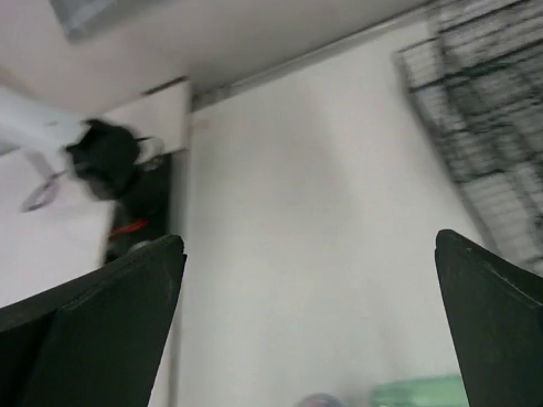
- State the lateral offset of the green tube at (430, 394) with respect to the gripper tips.
- right 95 millimetres
- What forward advance puts the fingertips level with the green tube at (430, 394)?
- around 17 millimetres
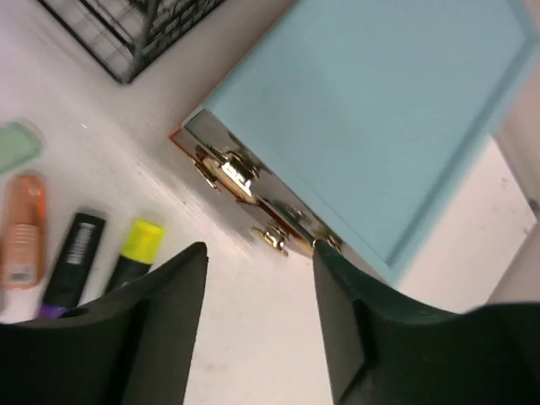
- State the lateral offset of the yellow highlighter at (137, 255) with respect to the gripper tips.
- left 104 millimetres
- What forward advance puts the fingertips level with the yellow highlighter at (137, 255)?
- around 63 millimetres
